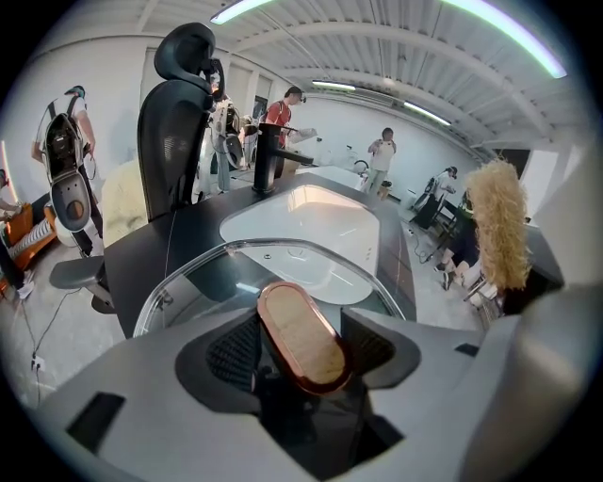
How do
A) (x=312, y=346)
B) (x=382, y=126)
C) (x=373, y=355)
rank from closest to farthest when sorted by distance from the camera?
1. (x=373, y=355)
2. (x=312, y=346)
3. (x=382, y=126)

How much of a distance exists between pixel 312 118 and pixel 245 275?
5.04m

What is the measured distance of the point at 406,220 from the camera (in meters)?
2.75

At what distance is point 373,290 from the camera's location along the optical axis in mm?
189

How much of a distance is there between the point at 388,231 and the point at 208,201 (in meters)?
0.47

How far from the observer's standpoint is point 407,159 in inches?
118.48

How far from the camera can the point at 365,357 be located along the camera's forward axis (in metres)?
0.07

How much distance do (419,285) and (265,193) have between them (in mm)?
1850

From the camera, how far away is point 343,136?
137.70 inches

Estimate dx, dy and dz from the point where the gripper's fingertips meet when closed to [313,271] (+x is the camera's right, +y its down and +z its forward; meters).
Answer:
(0.009, -0.002, 0.096)

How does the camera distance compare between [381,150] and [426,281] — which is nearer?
[426,281]

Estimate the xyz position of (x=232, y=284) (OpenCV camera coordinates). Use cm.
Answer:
(-8.7, 6.0, 16.2)

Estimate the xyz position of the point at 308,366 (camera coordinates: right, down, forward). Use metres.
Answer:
(0.005, 0.084, 0.073)

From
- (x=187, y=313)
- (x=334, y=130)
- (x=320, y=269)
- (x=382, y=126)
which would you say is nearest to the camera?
(x=187, y=313)

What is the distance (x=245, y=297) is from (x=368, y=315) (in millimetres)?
134

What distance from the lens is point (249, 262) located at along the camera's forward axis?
196 mm

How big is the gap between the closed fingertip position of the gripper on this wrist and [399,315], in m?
0.15

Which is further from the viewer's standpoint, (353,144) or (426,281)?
(353,144)

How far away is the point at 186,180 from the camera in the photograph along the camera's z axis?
0.45 meters

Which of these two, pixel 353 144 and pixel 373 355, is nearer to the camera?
pixel 373 355

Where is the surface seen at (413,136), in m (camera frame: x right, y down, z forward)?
(2.909, -2.620, 2.656)

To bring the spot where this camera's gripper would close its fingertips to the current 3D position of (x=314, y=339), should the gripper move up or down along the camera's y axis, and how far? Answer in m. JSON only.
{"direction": "down", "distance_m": 0.019}

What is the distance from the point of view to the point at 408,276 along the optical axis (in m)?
0.23

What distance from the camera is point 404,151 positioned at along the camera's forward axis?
9.662ft

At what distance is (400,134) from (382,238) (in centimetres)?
438.0

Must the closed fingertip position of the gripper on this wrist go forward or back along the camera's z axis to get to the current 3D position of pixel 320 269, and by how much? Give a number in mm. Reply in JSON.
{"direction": "forward", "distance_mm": 100}

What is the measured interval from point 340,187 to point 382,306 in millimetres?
534
